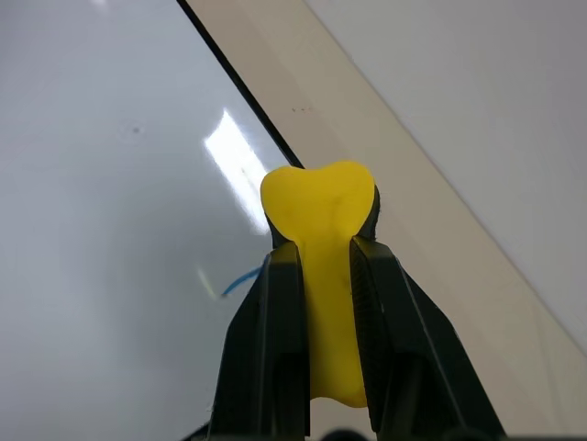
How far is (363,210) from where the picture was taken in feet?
0.347

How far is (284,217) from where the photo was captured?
0.105 metres

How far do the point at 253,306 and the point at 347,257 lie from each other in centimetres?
3.5

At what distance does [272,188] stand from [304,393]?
0.063m

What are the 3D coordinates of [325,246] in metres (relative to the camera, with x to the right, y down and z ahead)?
(0.010, 0.007, 0.098)

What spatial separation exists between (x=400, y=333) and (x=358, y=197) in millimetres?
54

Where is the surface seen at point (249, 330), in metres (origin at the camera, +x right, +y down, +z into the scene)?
(-0.007, 0.020, 0.066)

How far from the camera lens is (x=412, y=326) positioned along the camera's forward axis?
0.208 feet

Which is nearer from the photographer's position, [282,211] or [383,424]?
[383,424]

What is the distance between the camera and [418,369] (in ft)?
0.199

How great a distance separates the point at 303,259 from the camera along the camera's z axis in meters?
0.095

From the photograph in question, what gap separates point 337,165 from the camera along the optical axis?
4.74 inches

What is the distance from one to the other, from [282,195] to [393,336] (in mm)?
59

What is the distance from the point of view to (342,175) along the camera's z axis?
4.58 inches

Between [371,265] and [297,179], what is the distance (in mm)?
48

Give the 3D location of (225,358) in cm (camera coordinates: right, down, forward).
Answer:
(-1.1, 2.4, 6.3)

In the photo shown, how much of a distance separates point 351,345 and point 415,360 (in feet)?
0.082

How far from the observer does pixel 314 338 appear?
8.4 centimetres

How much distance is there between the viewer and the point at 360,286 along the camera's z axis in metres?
0.080

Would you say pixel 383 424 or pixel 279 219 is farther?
pixel 279 219
